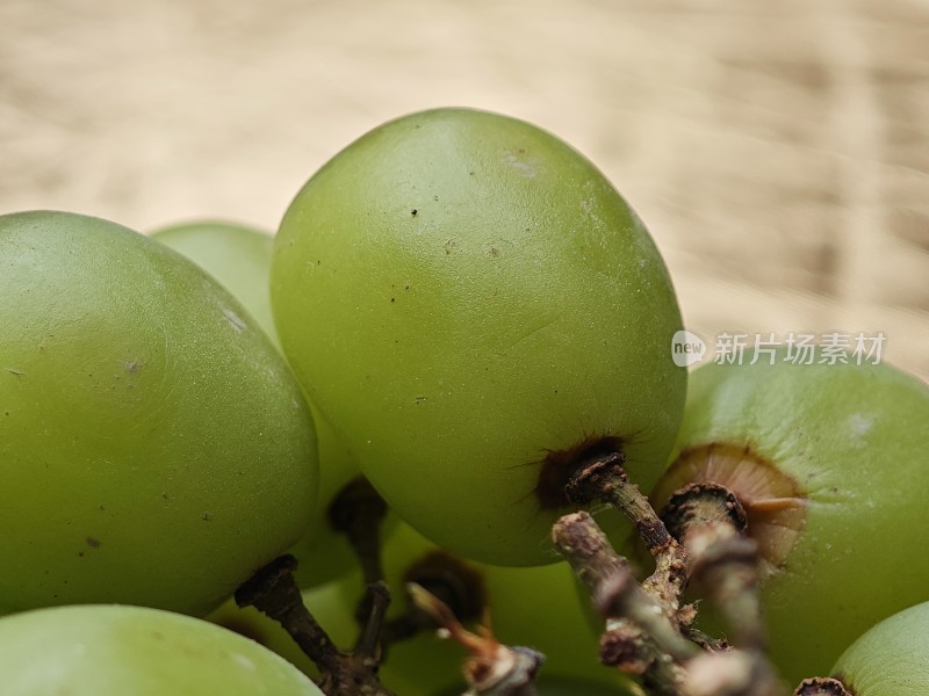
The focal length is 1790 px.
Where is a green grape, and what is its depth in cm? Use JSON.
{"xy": [477, 325], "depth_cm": 8.1}
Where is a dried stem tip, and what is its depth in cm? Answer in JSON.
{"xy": [704, 509], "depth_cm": 8.7}
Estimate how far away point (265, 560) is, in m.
0.084
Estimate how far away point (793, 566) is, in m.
0.086
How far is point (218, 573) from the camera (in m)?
0.082
